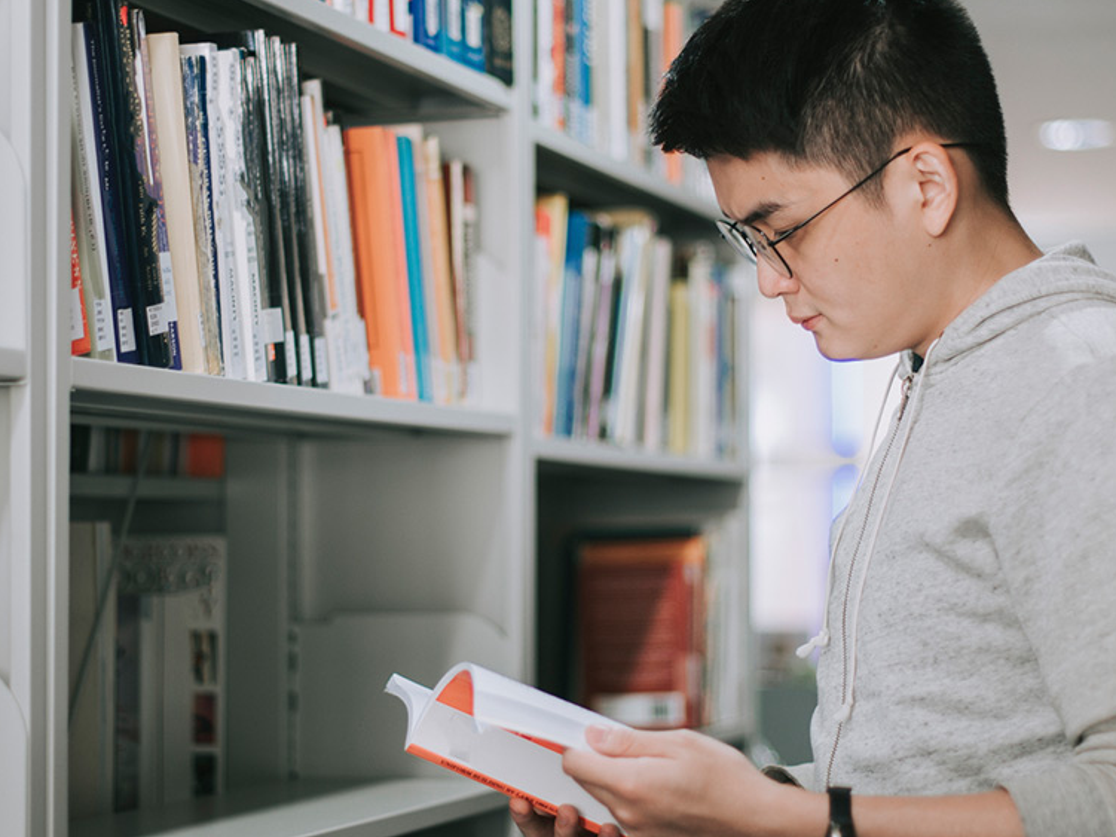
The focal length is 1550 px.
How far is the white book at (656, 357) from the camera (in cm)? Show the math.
Edges: (662, 236), (651, 450)
Real span ≈ 33.9 cm
Span in pixels = sqrt((662 - 651)^2 + (450 - 236)^2) = 214 px
Distance from the camera = focal length * real span / span in pixels = 1550 * 33.9 / 214 = 245.5 cm
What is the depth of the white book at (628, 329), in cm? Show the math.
Edges: (638, 214), (619, 444)
Real span ≈ 35.1 cm
Span in pixels = sqrt((638 - 619)^2 + (444 - 214)^2) = 231 px
Distance from the camera = focal length * real span / span in pixels = 1550 * 35.1 / 231 = 235.5 cm
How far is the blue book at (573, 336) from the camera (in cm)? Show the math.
Edges: (581, 212), (567, 436)
Real span ≈ 31.9 cm
Span in pixels = sqrt((581 - 567)^2 + (436 - 212)^2) = 224 px
Distance from the camera = focal length * real span / span in pixels = 1550 * 31.9 / 224 = 220.7 cm
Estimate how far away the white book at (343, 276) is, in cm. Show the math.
Edges: (326, 124), (352, 391)
Real span ≈ 28.4 cm
Span in pixels = sqrt((352 - 326)^2 + (391 - 124)^2) = 268 px
Distance from the camera = focal length * real span / span in pixels = 1550 * 28.4 / 268 = 164.3 cm
